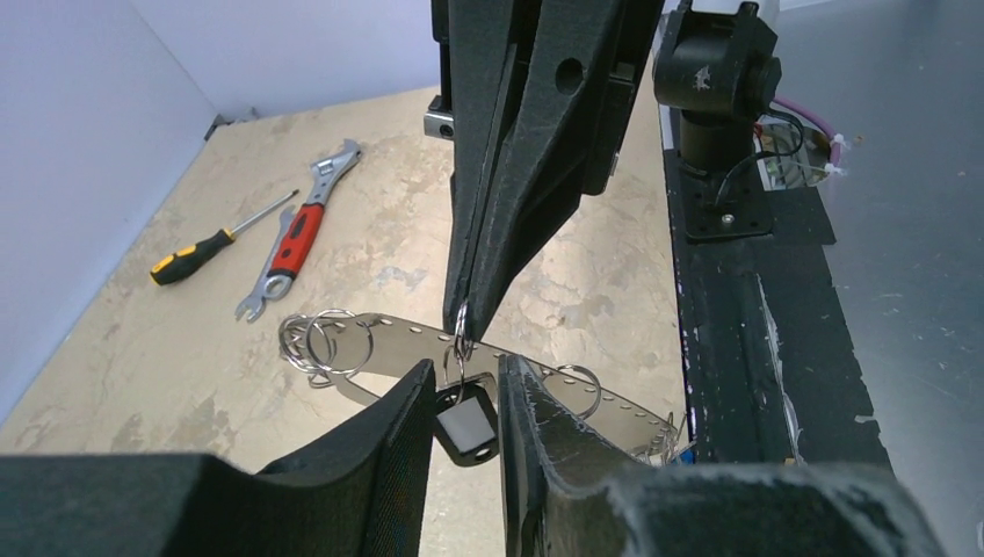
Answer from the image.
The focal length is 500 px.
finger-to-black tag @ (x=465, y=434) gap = 2.4 centimetres
